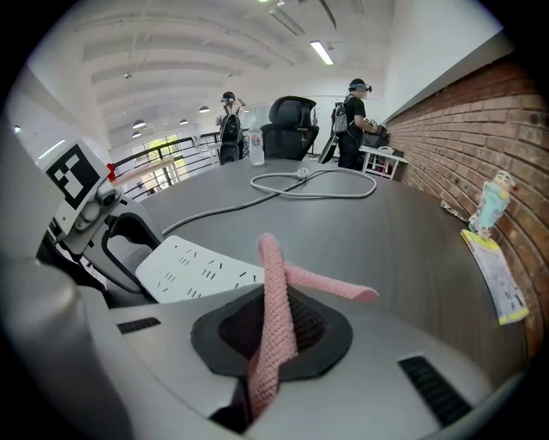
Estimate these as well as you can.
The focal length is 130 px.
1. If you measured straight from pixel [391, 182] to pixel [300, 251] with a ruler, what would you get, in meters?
0.533 meters
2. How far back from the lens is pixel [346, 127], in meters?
1.276 meters
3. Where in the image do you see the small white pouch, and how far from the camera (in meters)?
not in frame
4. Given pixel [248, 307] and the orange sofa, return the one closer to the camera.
no orange sofa visible
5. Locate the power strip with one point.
[201, 268]
